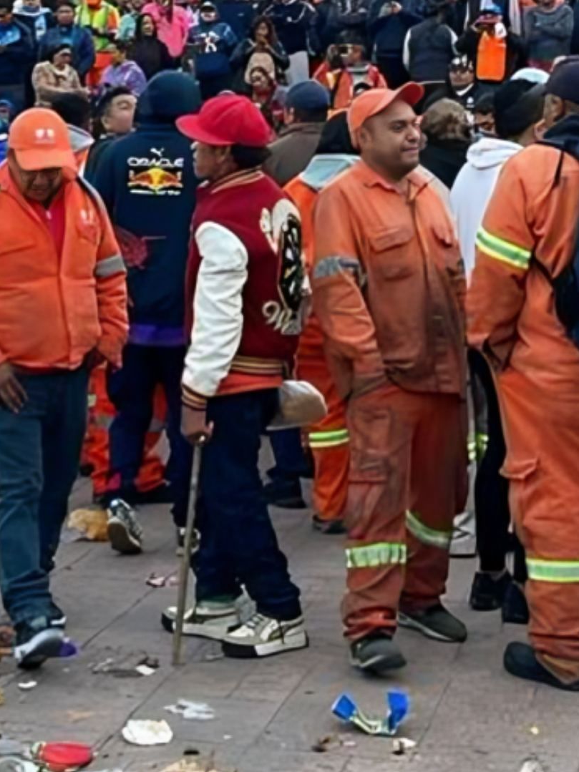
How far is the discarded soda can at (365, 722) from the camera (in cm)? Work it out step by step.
Opposite edges: (331, 711), (409, 711)
Actual span ~ 24.8 cm
Apparent span = 409 - 331 = 78 px
Focal length ~ 2030 px
Depth = focal length * actual span / apparent span = 2030 * 24.8 / 78 = 645.4 cm
